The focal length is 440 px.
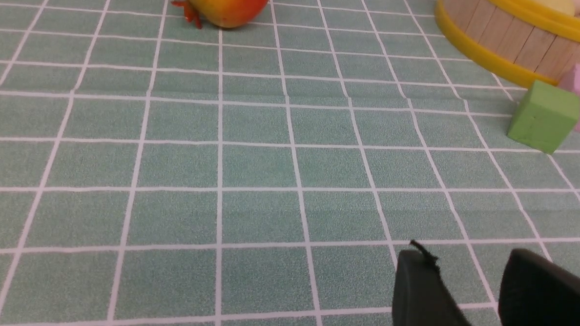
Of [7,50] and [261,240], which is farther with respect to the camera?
[7,50]

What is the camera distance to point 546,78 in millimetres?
364

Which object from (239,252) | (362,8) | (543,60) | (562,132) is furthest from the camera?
(362,8)

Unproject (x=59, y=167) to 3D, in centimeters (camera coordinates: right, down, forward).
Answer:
(-12.9, 0.2, 25.1)

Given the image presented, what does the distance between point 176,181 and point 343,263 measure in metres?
0.105

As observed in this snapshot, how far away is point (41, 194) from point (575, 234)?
0.311 meters

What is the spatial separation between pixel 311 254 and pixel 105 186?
0.394ft

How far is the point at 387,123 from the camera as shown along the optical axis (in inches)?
12.52

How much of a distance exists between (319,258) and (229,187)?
2.65 inches

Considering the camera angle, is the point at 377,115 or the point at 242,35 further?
the point at 242,35

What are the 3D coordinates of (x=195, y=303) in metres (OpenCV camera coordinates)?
(-0.044, 0.066, 0.207)

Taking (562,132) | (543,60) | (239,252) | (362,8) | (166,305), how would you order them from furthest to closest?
(362,8) > (543,60) > (562,132) > (239,252) > (166,305)

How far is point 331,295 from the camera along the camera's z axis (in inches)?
8.66

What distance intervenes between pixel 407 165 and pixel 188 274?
15.7 cm

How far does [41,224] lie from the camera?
0.225 meters

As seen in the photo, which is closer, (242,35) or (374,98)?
(374,98)

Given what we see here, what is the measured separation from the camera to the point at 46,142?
0.860 feet

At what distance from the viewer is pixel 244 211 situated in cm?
24.8

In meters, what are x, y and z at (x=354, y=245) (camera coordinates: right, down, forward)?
(0.036, 0.045, 0.242)

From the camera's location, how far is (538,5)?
1.116ft

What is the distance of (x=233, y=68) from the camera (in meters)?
0.339

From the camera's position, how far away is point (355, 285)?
22.6 cm

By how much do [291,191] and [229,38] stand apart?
0.549 feet
